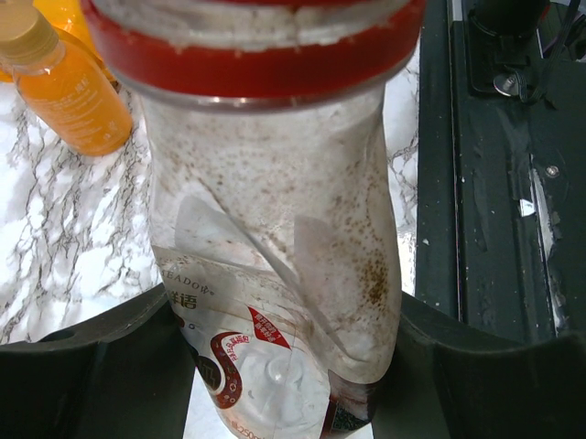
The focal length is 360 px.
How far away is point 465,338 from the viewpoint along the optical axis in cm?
7.1

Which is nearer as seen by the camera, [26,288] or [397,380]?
[397,380]

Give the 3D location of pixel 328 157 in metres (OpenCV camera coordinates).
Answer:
(0.006, -0.011, 0.062)

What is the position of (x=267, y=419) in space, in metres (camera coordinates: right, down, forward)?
(-0.008, 0.056, 0.103)

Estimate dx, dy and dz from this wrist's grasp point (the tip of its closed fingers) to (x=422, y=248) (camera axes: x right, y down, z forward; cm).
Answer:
(11.0, 0.1, 14.2)

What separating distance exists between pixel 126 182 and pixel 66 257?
3.19 inches

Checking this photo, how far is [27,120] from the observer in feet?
1.183

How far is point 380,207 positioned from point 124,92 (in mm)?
382

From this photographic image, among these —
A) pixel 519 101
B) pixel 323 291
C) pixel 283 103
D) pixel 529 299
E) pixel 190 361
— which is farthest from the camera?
pixel 519 101

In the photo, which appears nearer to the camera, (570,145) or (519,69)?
(570,145)

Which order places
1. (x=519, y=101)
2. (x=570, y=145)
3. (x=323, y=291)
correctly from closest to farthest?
(x=323, y=291)
(x=570, y=145)
(x=519, y=101)

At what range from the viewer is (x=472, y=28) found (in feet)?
1.243

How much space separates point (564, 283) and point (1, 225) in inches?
18.35

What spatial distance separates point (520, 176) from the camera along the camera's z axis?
1.019ft

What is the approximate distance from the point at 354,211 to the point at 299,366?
48 mm

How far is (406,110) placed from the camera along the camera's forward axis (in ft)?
1.134

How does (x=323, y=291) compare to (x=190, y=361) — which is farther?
(x=190, y=361)

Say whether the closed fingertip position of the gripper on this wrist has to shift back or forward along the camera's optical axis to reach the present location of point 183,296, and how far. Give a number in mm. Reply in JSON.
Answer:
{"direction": "back", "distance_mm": 52}

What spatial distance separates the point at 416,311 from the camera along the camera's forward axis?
3.60 inches

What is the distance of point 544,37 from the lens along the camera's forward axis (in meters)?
0.371

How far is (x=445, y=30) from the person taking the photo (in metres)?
0.394

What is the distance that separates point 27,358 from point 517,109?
1.324ft

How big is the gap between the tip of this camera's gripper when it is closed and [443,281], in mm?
183

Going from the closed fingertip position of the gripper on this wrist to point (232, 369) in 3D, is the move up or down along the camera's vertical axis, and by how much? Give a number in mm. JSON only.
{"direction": "down", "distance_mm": 22}

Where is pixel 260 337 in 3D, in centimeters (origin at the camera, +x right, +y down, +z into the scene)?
(-0.9, 3.0, 9.5)

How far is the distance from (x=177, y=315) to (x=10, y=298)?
26.9 centimetres

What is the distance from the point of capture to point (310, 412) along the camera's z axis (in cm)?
9.8
